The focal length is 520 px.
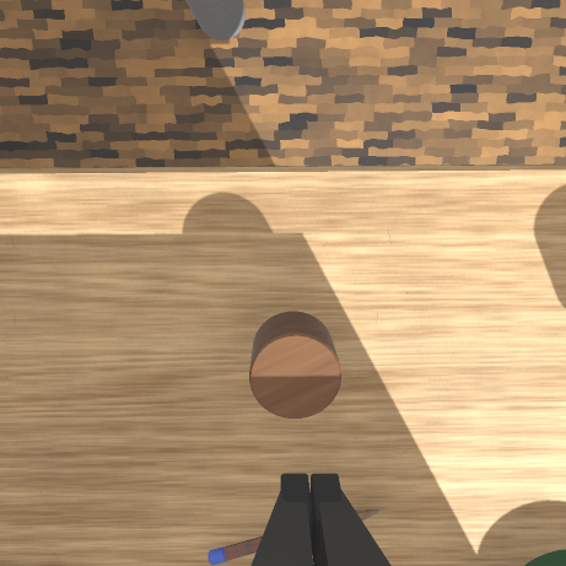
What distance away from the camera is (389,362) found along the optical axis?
0.236m

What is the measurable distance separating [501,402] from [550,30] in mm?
995

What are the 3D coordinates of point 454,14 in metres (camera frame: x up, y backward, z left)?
(0.499, -0.974, -0.320)

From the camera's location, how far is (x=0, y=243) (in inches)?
8.70

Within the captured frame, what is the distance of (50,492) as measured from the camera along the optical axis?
0.818 feet

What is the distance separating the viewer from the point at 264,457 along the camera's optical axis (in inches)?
9.70

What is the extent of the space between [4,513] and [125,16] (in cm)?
95.0

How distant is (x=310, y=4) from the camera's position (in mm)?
967

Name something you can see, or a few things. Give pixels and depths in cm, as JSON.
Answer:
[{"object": "cylinder", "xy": [294, 366], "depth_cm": 20.2}]

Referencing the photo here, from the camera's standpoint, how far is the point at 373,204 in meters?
0.219

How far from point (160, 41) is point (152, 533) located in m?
0.939

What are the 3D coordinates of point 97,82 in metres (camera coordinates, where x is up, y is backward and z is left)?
(0.381, -0.992, 0.354)

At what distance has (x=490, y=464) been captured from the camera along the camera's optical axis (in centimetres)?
24.9

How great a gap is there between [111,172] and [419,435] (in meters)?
0.183

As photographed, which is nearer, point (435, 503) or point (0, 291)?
point (0, 291)

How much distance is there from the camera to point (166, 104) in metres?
1.003
